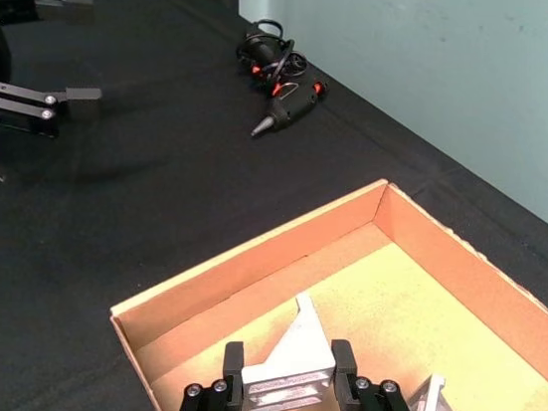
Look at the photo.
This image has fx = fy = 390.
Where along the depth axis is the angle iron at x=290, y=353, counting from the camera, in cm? about 14.8 centimeters
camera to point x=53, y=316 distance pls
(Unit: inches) about 8.7 inches
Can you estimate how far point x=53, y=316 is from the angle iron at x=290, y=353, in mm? about 153 millimeters
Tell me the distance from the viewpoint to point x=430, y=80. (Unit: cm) about 66.8 centimeters
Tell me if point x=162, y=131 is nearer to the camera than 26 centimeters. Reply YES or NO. NO
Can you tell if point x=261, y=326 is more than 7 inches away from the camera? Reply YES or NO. YES
